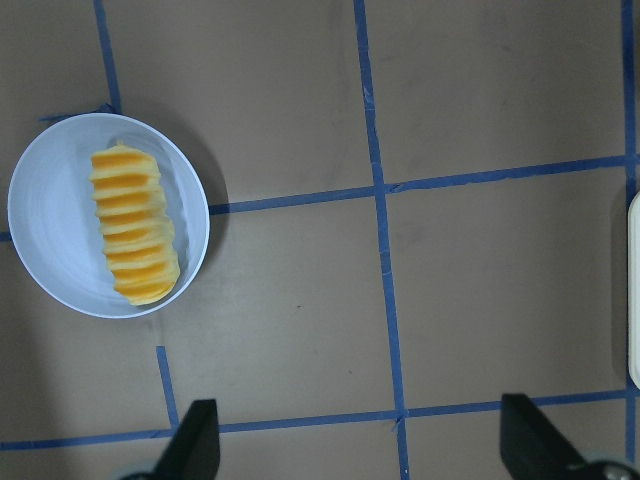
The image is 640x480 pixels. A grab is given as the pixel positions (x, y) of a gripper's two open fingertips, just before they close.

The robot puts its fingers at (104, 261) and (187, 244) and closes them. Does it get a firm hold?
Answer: Yes

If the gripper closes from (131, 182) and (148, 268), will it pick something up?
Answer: No

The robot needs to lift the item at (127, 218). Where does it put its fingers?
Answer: [[99, 236], [180, 214]]

